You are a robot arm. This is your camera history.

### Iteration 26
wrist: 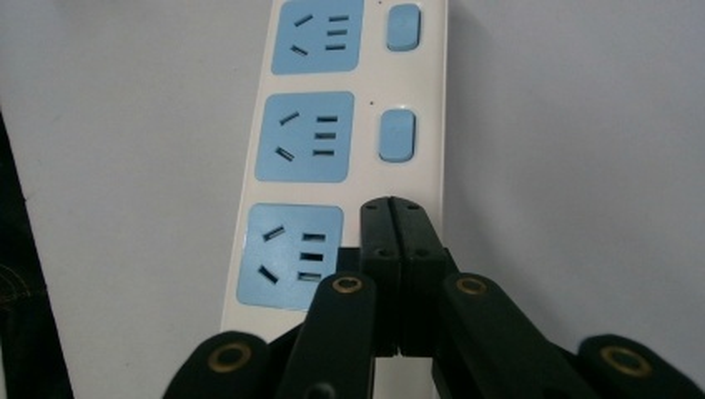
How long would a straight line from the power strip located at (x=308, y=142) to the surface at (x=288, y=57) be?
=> Roughly 37 mm

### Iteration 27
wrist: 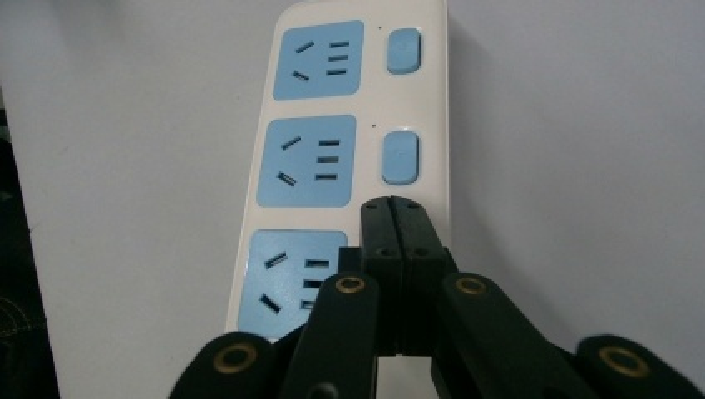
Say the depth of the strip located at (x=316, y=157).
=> Roughly 126 mm
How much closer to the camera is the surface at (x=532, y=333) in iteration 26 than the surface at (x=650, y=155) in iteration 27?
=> 71 mm
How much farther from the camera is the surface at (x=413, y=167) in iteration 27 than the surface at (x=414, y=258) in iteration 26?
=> 44 mm

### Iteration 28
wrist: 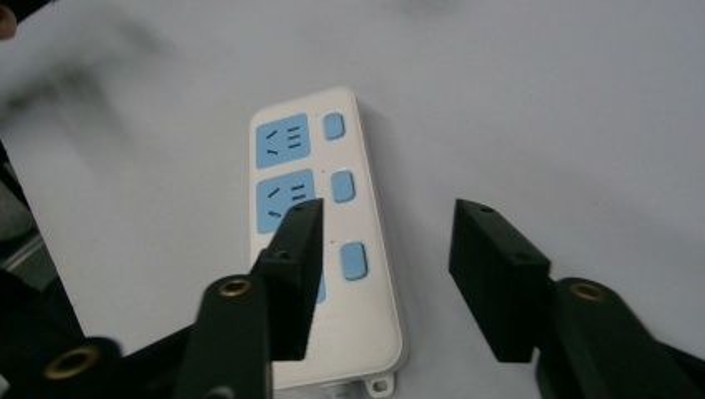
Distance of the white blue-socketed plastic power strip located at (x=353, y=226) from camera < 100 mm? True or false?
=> False
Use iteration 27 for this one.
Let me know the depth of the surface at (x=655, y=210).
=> Roughly 122 mm
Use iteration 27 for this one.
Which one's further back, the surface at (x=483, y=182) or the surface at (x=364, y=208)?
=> The surface at (x=483, y=182)
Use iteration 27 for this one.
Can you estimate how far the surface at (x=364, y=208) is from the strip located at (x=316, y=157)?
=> Roughly 38 mm
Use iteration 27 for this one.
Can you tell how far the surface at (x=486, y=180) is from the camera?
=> Roughly 140 mm
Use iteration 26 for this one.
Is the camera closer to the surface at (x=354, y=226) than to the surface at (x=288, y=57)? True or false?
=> True
